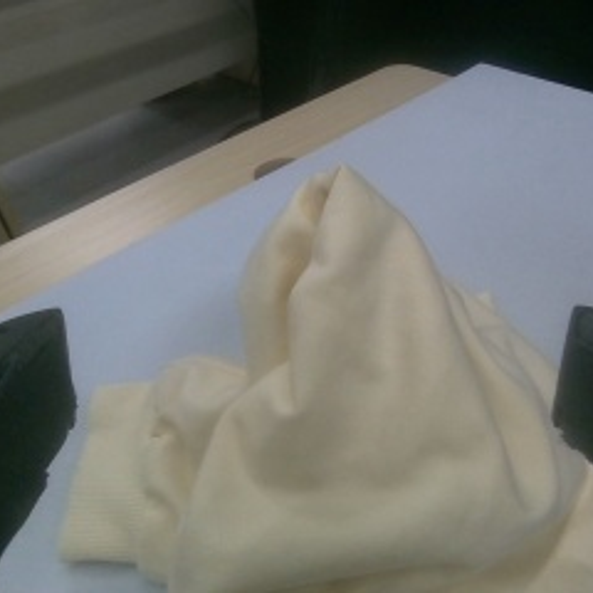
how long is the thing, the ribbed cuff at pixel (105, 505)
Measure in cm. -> 7.6
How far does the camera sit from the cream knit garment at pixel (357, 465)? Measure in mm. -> 158
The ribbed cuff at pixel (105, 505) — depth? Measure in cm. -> 21.3
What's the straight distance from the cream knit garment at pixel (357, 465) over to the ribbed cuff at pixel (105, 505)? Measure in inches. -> 4.3
